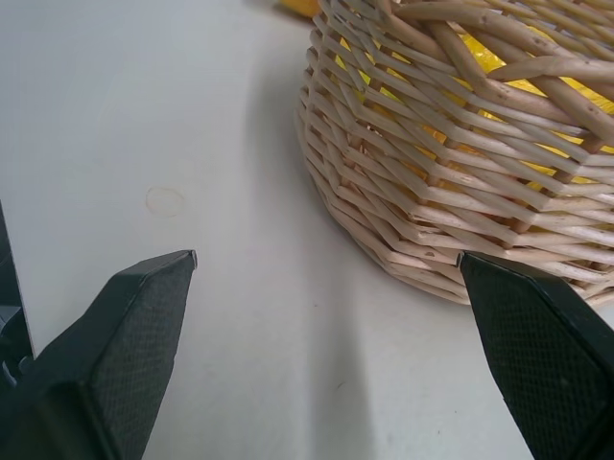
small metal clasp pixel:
Not in this picture.
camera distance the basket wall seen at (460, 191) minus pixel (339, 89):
-1.0 inches.
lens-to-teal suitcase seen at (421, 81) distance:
Not in this picture.
